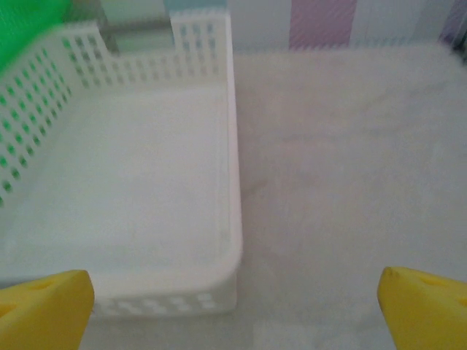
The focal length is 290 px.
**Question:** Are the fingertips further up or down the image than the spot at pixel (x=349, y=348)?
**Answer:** up

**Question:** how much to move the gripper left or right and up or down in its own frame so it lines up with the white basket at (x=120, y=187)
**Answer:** left by 10.1 centimetres / down by 5.1 centimetres

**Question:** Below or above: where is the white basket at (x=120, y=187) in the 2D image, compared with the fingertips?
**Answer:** above

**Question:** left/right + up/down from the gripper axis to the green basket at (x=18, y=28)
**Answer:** left by 20.3 centimetres / up by 7.9 centimetres

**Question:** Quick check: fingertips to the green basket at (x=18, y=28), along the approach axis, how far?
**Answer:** 23.4 centimetres

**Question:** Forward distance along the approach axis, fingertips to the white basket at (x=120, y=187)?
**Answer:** 15.8 centimetres

